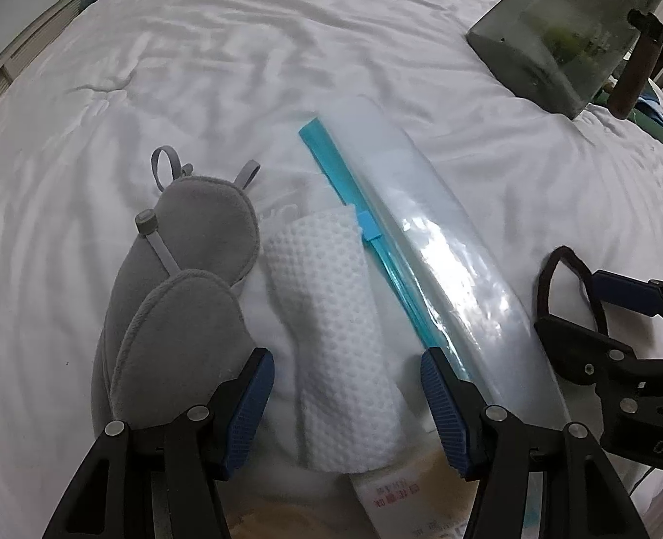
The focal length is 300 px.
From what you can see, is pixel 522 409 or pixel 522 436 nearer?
pixel 522 436

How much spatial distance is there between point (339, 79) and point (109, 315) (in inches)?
7.14

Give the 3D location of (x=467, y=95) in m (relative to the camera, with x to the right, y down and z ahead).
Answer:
(0.094, -0.124, 0.170)

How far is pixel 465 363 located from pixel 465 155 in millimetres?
112

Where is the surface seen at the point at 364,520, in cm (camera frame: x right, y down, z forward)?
(1.2, 10.4, 9.2)

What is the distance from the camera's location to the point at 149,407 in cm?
7.4

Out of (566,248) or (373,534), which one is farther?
(566,248)

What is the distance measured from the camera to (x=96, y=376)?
0.079m

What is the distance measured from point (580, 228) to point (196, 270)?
0.202 meters

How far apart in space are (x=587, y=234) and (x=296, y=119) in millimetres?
188

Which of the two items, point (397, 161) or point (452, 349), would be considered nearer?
point (452, 349)

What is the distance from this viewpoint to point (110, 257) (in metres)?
0.120

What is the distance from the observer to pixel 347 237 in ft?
0.368

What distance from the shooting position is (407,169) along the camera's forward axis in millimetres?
137

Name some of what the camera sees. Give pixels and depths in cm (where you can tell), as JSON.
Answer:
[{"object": "white bed sheet", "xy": [343, 71], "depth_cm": 17.0}, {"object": "white waffle-textured cloth", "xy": [339, 339], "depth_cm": 10.3}, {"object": "clear zip bag", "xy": [441, 262]}, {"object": "tan packet", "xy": [422, 526], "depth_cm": 7.6}, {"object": "grey sleep mask", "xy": [182, 299], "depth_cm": 8.9}]

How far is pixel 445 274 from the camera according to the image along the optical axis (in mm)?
120

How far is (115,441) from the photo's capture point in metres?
0.056

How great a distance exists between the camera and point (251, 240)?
0.394ft
